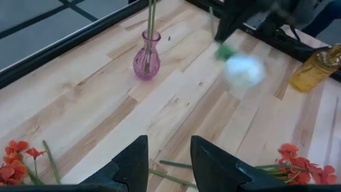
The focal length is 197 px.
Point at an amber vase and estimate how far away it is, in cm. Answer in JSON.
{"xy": [316, 67], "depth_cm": 48.1}
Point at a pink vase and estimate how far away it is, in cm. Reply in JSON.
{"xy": [146, 58], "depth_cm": 41.2}
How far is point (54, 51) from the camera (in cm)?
45.1
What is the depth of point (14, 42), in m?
1.608
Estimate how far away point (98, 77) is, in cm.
44.6
